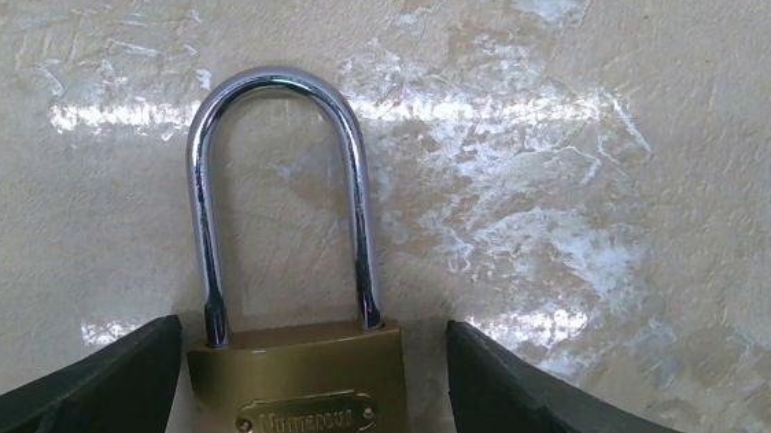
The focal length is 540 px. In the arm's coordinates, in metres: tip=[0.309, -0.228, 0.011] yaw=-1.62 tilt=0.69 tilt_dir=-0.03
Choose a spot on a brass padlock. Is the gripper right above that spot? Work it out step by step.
Brass padlock: pixel (302, 409)
Where the gripper would land: (311, 337)
Error right in the picture ~ -0.002 m
Error up in the picture ~ -0.016 m
Picture right, in the arm's axes = (cos(yaw), sin(yaw)) = (cos(-1.62), sin(-1.62)) = (-0.049, -0.999)
Picture up, in the arm's axes = (-sin(yaw), cos(yaw)) = (0.999, -0.049)
Move = error right * picture right + error up * picture up = -0.002 * (-0.049, -0.999) + (-0.016) * (0.999, -0.049) = (-0.016, 0.003) m
New position = tip + move = (0.309, -0.228) + (-0.016, 0.003) = (0.293, -0.225) m
Distance to move = sqrt((-0.016)**2 + 0.003**2) = 0.016 m
Lined up (within 0.02 m)? 0.016 < 0.02, so yes
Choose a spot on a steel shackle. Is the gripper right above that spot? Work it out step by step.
Steel shackle: pixel (257, 80)
Where the gripper would land: (311, 337)
Error right in the picture ~ -0.014 m
Error up in the picture ~ 0.068 m
Picture right, in the arm's axes = (cos(yaw), sin(yaw)) = (cos(-1.62), sin(-1.62)) = (-0.049, -0.999)
Picture up, in the arm's axes = (-sin(yaw), cos(yaw)) = (0.999, -0.049)
Move = error right * picture right + error up * picture up = -0.014 * (-0.049, -0.999) + 0.068 * (0.999, -0.049) = (0.069, 0.011) m
New position = tip + move = (0.309, -0.228) + (0.069, 0.011) = (0.378, -0.217) m
Distance to move = sqrt(0.069**2 + 0.011**2) = 0.070 m
Lined up (within 0.02 m)? 0.070 >= 0.02, so no
